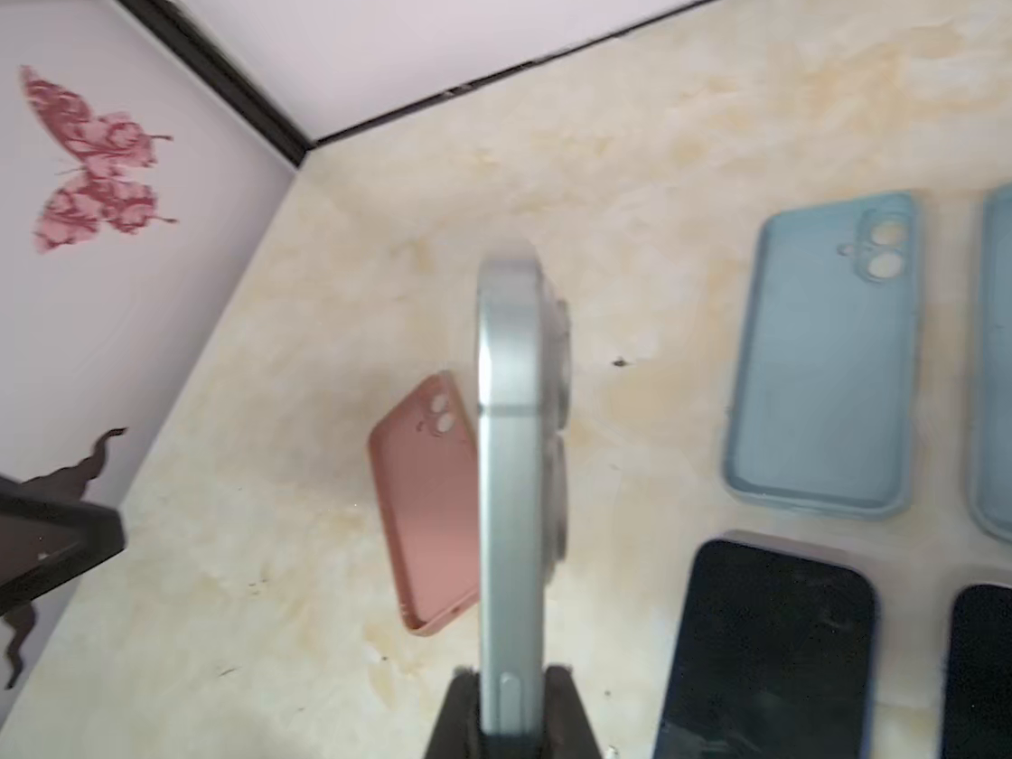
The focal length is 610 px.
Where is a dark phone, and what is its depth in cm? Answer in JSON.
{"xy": [761, 741], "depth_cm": 22.5}
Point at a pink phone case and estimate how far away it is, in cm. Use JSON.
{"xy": [423, 436], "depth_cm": 42.2}
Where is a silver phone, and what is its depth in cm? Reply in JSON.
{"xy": [520, 312], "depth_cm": 6.9}
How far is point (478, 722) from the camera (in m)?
0.081
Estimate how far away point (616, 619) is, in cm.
28.5
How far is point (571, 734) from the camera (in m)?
0.079
